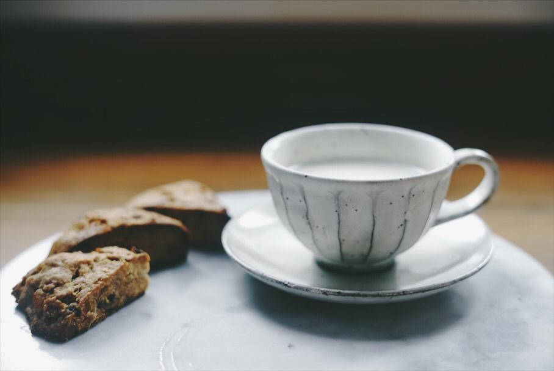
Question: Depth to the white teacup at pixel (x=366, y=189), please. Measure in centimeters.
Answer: approximately 49.8 cm

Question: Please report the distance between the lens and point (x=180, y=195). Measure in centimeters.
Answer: approximately 60.4 cm

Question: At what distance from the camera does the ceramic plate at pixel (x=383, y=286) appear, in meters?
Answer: approximately 0.525 m

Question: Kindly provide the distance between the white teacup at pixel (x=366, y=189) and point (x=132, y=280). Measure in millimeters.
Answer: approximately 133 mm

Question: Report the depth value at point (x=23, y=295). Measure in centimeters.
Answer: approximately 50.8 cm

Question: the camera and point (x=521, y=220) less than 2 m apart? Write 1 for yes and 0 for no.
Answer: 1

